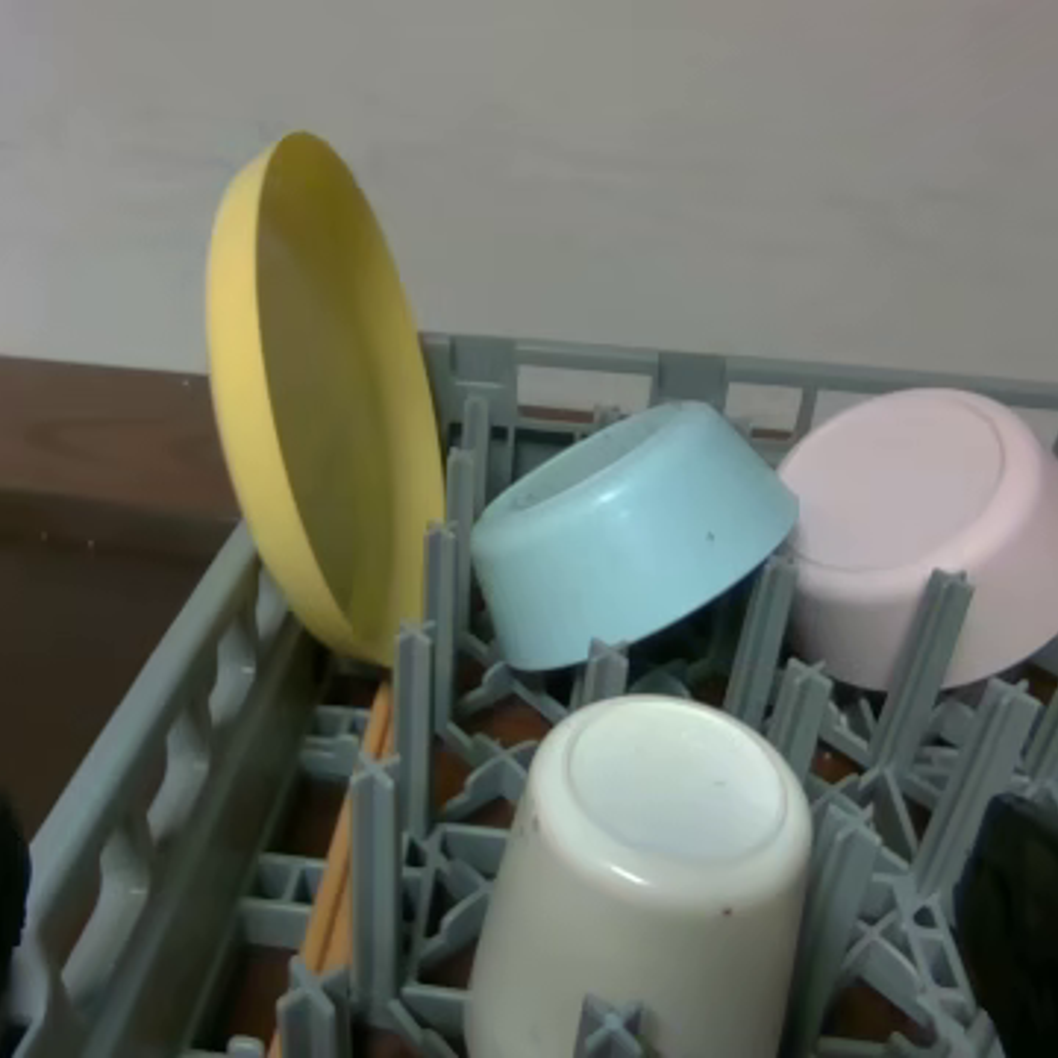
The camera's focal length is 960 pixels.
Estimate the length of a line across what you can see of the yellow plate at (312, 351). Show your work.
Physical size ≈ 16.6 cm
Edge pixels: (261, 156), (388, 664)
Size in the image = √((388 - 261)² + (664 - 156)²) = 524 px
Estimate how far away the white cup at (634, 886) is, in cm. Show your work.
Physical size ≈ 5.9 cm
Edge pixels: (501, 866), (797, 911)
Size in the image = √((797 - 501)² + (911 - 866)²) = 299 px
Depth = focal length × physical size / size in the image = 960 × 5.9 / 299 = 18.9 cm
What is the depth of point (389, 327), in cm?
39.5
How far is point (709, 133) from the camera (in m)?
0.529
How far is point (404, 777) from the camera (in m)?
0.284
